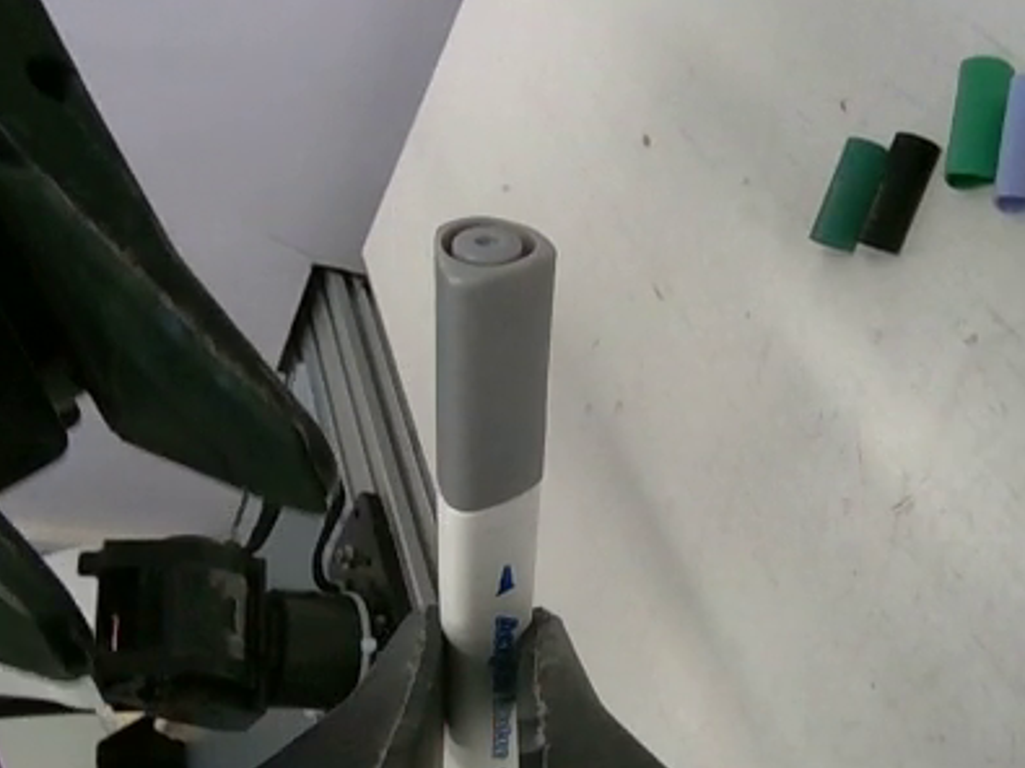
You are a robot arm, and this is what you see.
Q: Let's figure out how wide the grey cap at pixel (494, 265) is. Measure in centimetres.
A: Maybe 1.1 centimetres.
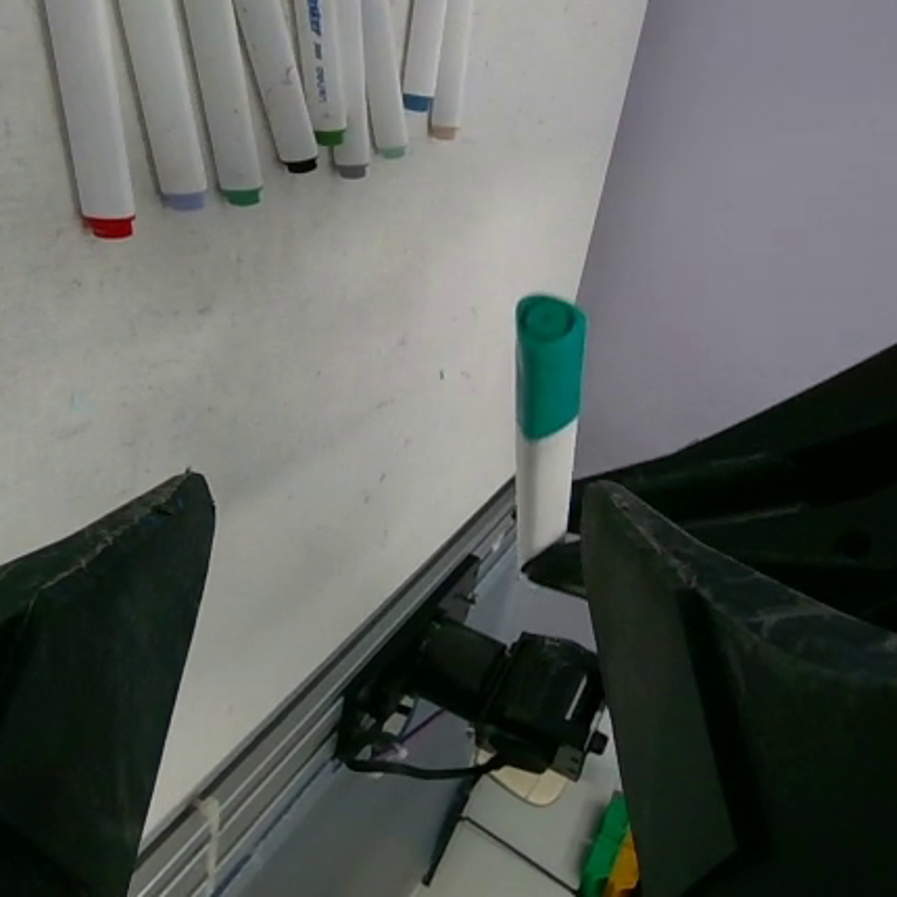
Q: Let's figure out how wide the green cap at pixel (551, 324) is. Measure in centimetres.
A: Maybe 1.2 centimetres.
